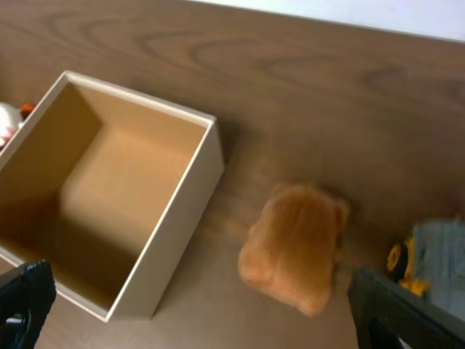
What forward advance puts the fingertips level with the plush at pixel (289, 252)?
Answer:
around 12.9 centimetres
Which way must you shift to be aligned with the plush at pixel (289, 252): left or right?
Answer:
right
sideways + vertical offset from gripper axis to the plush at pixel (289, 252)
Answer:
7.1 centimetres right, then 9.0 centimetres down
